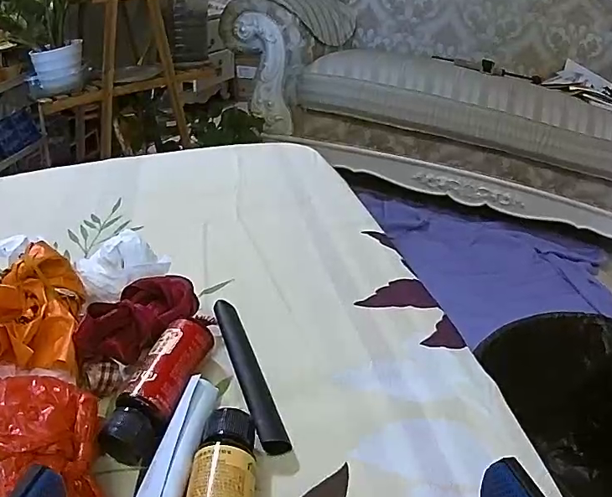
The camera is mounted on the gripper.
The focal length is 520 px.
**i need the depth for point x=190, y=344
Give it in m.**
0.217 metres

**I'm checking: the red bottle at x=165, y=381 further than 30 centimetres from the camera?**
No

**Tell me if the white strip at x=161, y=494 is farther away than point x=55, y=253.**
No

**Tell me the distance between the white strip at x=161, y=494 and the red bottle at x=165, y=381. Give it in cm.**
5.0 centimetres

